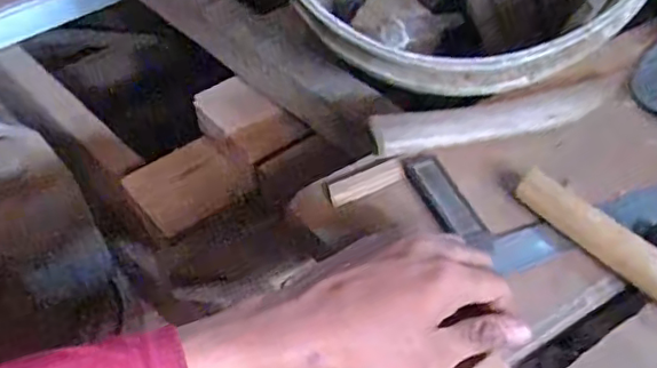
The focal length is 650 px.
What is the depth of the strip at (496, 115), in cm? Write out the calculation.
Opposite edges: (370, 131), (615, 90)
Actual size ≈ 19.8 cm
Apparent size = √((615 − 370)² + (131 − 90)²) = 248 px
Depth = focal length × actual size ÷ apparent size = 650 × 19.8 ÷ 248 = 51.9 cm
